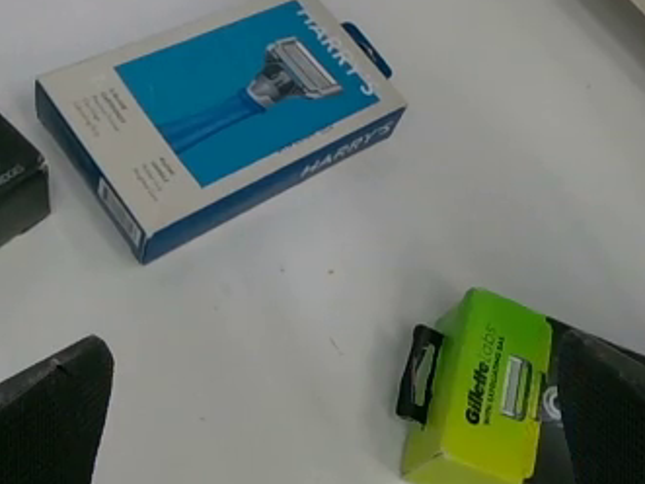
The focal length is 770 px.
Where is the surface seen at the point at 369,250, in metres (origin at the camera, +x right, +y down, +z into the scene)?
(0.028, 0.005, 0.464)

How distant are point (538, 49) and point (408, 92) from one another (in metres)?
0.133

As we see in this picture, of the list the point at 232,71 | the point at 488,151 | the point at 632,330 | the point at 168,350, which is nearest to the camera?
the point at 168,350

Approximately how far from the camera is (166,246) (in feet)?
1.357

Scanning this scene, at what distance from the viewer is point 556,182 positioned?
1.753 feet

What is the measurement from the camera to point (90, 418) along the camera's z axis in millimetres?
137

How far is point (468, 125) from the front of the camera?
53.5 cm

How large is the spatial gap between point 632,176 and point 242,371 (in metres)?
0.333

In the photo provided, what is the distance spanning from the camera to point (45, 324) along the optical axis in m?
0.387

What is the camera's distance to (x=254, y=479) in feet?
1.252

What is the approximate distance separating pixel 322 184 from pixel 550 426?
7.74 inches

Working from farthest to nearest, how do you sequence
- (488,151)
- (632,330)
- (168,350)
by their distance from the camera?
(488,151) → (632,330) → (168,350)

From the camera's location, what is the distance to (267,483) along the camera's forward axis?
383 millimetres

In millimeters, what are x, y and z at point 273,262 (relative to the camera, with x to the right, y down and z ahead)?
(-28, 12, 441)

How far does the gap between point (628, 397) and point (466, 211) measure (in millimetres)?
393

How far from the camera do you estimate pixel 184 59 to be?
17.59 inches

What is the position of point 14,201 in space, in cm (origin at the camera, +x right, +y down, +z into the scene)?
(-14.9, -1.9, 37.1)

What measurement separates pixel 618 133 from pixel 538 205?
111 millimetres

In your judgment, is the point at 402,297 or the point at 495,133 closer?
the point at 402,297

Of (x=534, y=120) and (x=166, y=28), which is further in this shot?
(x=534, y=120)

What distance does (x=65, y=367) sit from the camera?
0.410 ft

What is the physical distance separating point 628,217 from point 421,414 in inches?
9.70
